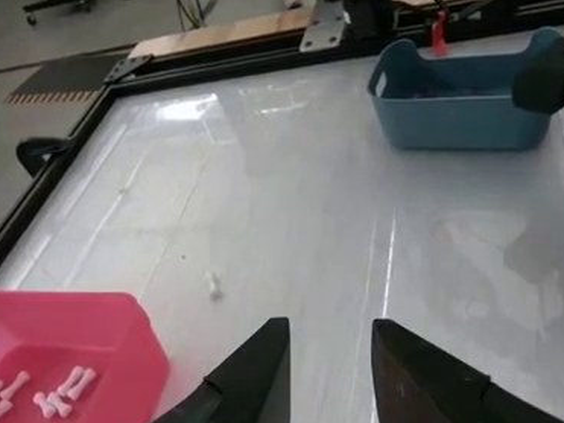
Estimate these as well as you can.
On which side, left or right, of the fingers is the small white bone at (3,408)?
Left!
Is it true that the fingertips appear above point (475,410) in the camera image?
Yes.
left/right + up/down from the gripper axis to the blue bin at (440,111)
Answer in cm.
It's 11.2cm right and 2.8cm up in the gripper's frame.
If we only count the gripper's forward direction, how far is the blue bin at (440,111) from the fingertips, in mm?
Close to 315mm.
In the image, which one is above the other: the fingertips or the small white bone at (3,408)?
The fingertips appear above the small white bone at (3,408) in the image.
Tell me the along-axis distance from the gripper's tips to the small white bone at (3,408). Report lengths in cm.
21.3cm or so.
